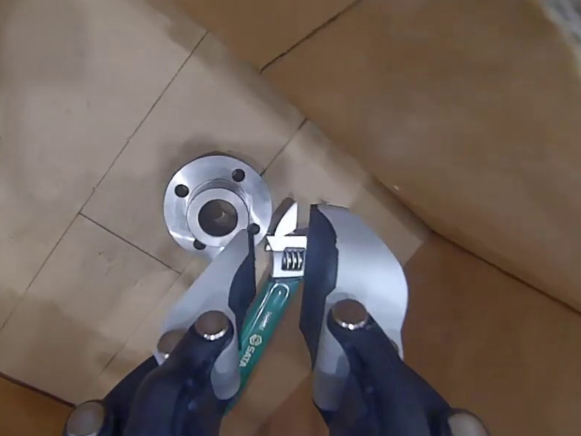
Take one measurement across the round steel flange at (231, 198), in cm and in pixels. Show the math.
Real span ≈ 5.4 cm
Edges: (165, 219), (267, 188)
Apparent span = sqrt((267 - 165)^2 + (219 - 188)^2) = 107 px
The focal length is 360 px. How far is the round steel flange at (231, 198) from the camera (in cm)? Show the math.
Depth = focal length * real span / apparent span = 360 * 5.4 / 107 = 18.2 cm
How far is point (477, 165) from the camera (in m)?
0.087
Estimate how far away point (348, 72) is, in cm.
9.3
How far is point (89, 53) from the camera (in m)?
0.157
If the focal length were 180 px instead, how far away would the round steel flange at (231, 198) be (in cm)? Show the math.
Depth = focal length * real span / apparent span = 180 * 5.4 / 107 = 9.1 cm
